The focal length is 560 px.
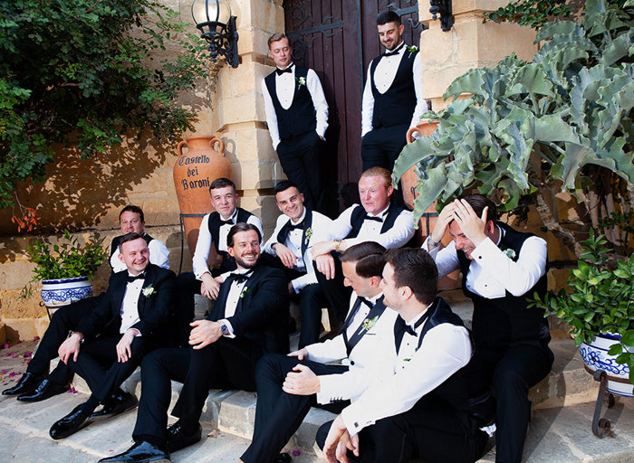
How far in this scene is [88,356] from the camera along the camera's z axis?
350 cm

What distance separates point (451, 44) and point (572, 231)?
1.54 metres

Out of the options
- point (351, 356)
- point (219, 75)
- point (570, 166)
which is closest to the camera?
point (570, 166)

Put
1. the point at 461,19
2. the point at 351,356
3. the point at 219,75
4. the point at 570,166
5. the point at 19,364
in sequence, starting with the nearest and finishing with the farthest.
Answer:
the point at 570,166
the point at 351,356
the point at 461,19
the point at 19,364
the point at 219,75

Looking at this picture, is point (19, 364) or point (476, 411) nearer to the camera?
point (476, 411)

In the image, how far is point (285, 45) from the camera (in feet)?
15.0

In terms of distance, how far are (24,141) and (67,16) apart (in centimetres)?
107

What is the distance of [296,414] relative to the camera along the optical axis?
2396 millimetres

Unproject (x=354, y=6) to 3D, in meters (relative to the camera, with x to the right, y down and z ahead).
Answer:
(0.33, -1.96, 4.86)

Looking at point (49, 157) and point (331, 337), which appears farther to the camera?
point (49, 157)

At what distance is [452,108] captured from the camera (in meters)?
2.46

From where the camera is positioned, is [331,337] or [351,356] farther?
[331,337]

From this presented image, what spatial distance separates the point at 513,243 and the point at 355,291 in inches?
30.3

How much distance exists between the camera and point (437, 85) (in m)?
3.91

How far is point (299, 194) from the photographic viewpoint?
12.9ft

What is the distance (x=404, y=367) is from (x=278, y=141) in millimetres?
3048

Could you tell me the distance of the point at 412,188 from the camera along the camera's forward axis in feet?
12.2

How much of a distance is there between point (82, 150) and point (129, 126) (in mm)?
606

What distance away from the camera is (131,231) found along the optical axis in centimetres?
434

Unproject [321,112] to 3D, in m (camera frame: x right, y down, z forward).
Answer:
(0.03, -1.01, 4.75)

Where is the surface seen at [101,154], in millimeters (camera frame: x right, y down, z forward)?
(-2156, -776, 5605)

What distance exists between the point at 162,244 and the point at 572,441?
313 centimetres

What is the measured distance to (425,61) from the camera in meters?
3.96
